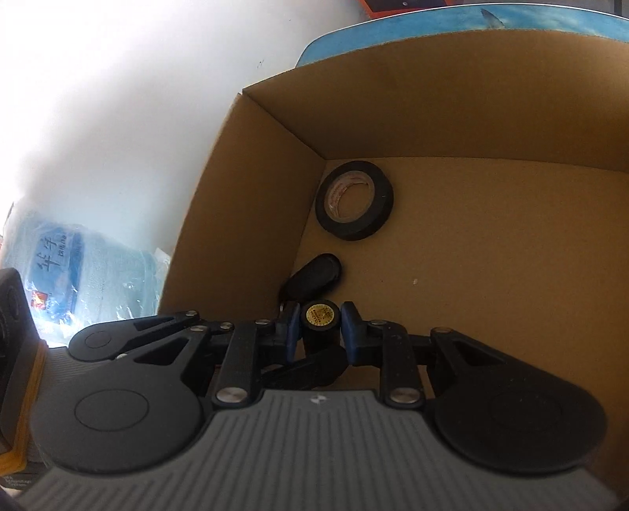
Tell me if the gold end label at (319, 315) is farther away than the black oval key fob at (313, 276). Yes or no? No
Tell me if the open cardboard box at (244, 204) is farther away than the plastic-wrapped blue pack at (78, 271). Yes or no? No
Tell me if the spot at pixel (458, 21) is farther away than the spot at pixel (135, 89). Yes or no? No
